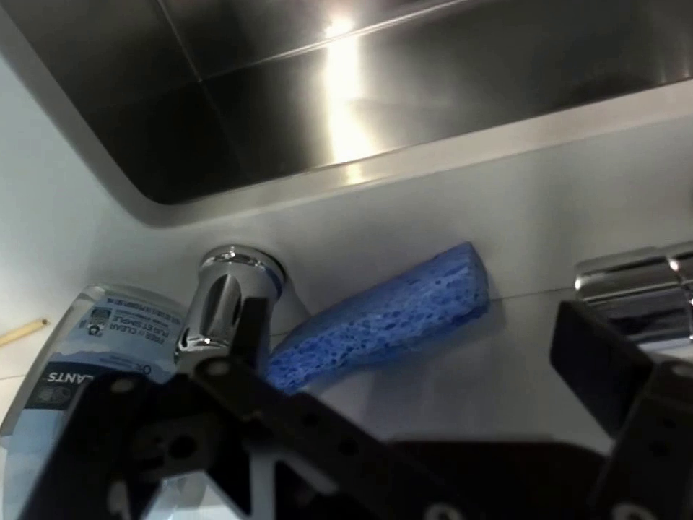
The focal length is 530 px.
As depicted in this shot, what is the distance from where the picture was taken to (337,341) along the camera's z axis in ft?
0.774

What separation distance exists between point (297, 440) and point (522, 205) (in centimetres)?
19.6

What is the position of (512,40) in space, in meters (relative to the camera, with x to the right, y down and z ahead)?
(0.108, -0.143, 0.354)

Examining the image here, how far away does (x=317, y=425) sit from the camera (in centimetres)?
8.9

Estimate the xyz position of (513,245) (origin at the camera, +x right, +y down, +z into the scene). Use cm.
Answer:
(8.3, -0.7, 27.1)

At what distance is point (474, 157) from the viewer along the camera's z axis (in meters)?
0.236

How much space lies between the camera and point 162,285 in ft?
0.967

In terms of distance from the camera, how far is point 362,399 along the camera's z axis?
0.926 feet

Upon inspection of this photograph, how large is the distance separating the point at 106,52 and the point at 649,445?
1.309 ft

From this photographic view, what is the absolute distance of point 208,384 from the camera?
0.107 metres

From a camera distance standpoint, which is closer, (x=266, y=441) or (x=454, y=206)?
(x=266, y=441)

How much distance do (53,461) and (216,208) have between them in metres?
0.191

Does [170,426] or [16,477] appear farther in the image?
[16,477]

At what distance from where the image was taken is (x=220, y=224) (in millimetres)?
262

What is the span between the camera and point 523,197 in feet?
0.816

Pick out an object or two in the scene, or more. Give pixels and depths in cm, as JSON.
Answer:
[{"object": "faucet handle", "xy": [631, 295], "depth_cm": 19.9}, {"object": "short chrome cylinder", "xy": [227, 300], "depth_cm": 25.6}, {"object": "blue sponge", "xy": [385, 310], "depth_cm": 22.0}]

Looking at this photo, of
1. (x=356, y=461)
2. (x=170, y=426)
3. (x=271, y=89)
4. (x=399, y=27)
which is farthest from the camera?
(x=271, y=89)
